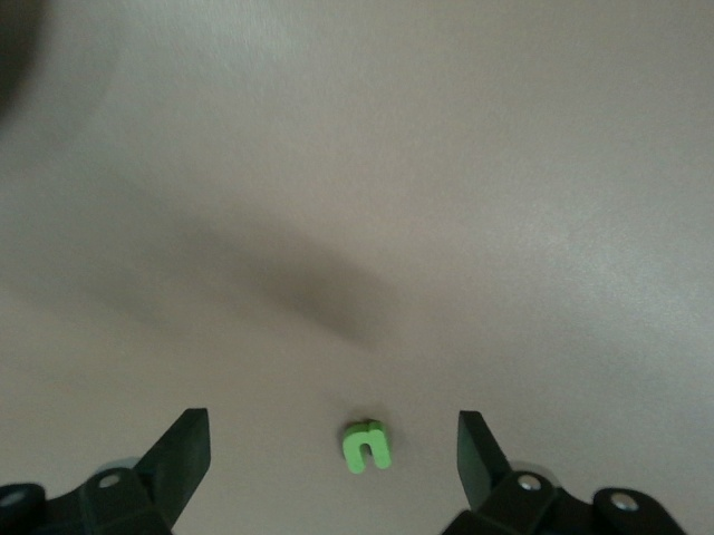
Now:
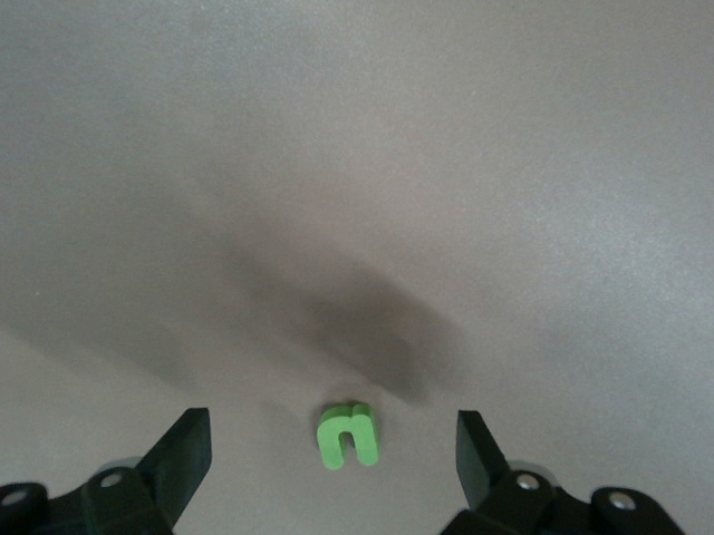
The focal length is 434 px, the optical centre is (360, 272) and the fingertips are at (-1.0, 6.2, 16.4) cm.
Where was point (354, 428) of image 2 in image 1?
[371, 440]
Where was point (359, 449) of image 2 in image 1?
[376, 456]
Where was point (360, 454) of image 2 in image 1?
[377, 459]
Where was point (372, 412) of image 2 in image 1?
[383, 427]
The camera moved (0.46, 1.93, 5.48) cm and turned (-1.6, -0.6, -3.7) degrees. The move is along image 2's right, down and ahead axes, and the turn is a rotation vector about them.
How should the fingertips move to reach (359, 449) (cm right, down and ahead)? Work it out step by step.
Match in image 1: (376, 456)
Lens distortion: small, but the point shifts too little to triangulate reliably
Depth by eye ~ 17.2 cm
Right of the camera = (x - centre x) * depth / focal length = (359 - 360) * 17.2 / 434 = 0.0 cm
Down from the camera = (y - centre y) * depth / focal length = (449 - 272) * 17.2 / 434 = 7.0 cm
Offset = (right, down, depth) - fingertips = (0.0, 7.0, 17.2) - (-1.0, 6.2, 16.4) = (1.0, 0.8, 0.8) cm
Would the fingertips close on that exact spot? maybe
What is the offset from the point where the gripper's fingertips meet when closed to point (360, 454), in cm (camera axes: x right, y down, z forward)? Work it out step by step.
Match in image 1: (377, 459)
Lens distortion: small, but the point shifts too little to triangulate reliably
Depth by eye ~ 17.3 cm
Right of the camera = (x - centre x) * depth / focal length = (360 - 360) * 17.3 / 434 = 0.0 cm
Down from the camera = (y - centre y) * depth / focal length = (454 - 272) * 17.3 / 434 = 7.3 cm
Offset = (right, down, depth) - fingertips = (0.0, 7.3, 17.3) - (-1.0, 6.2, 16.4) = (1.0, 1.1, 0.9) cm
Would the fingertips close on that exact spot? maybe
